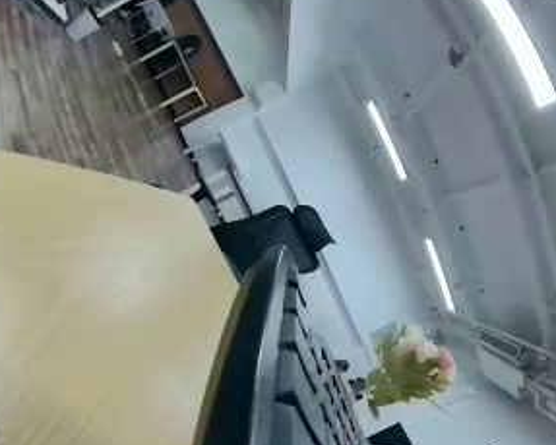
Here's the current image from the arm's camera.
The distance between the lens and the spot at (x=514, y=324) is 3.19 m.
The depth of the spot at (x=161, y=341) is 0.23 m.
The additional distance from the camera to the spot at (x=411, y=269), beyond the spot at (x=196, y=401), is 4.85 m.
